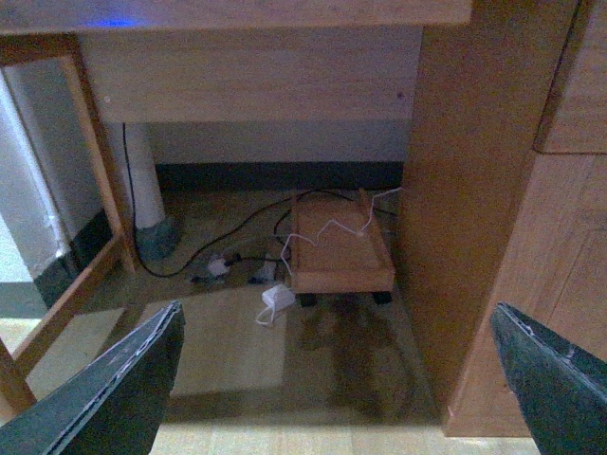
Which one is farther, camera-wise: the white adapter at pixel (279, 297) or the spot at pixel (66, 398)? The white adapter at pixel (279, 297)
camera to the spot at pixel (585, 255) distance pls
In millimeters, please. 456 mm
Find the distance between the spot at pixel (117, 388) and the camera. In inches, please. 2.8 in
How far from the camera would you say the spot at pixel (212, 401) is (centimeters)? 73.6 cm
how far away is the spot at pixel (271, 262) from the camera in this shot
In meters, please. 1.135 m
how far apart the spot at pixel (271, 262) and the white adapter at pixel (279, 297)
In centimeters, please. 18.3 cm
